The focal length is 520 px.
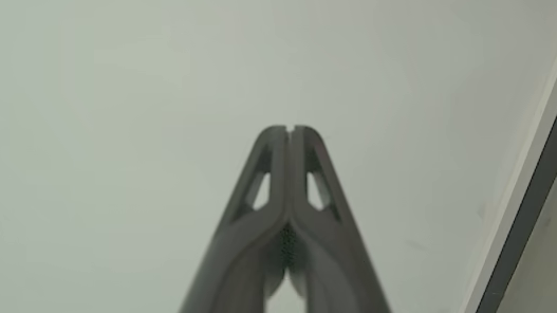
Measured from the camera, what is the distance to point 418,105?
715mm

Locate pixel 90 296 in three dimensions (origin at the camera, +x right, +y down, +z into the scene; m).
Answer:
(-0.320, 0.236, 0.910)

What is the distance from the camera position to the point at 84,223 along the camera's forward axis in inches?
32.03

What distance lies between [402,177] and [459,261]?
22.6cm

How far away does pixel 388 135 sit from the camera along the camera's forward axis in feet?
2.439

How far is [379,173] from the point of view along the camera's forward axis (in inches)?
30.87

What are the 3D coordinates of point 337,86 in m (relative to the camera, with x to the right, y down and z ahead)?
(0.079, -0.096, 0.694)

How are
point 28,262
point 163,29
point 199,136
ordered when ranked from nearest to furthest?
1. point 163,29
2. point 199,136
3. point 28,262

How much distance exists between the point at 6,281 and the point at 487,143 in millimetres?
797

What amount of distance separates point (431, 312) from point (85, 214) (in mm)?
636

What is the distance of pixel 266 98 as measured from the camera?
0.700 m

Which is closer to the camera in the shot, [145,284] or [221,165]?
[221,165]

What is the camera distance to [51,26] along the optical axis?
2.064ft

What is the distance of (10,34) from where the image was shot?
2.071ft

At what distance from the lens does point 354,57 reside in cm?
67.0

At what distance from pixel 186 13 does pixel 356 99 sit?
0.255m

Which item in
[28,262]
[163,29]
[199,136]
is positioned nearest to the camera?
[163,29]

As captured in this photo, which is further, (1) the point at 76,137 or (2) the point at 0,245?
(2) the point at 0,245

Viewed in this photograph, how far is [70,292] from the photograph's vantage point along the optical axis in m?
0.901

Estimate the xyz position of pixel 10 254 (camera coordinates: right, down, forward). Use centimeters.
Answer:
(-42.5, 15.3, 84.3)

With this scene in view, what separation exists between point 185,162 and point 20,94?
0.768 ft

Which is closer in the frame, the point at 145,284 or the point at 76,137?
the point at 76,137
